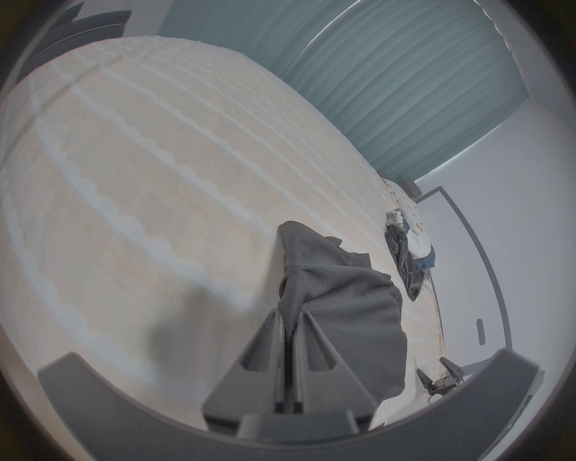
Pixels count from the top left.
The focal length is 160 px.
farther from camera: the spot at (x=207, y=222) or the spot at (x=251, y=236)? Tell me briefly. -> The spot at (x=251, y=236), by depth.
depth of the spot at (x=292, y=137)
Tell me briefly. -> Its depth is about 33.3 cm.
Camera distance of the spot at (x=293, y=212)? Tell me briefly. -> 20.9 cm or so.
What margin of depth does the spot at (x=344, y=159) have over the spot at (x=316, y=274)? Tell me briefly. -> By about 44.6 cm.
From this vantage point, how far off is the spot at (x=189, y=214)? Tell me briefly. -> 11.9 cm.
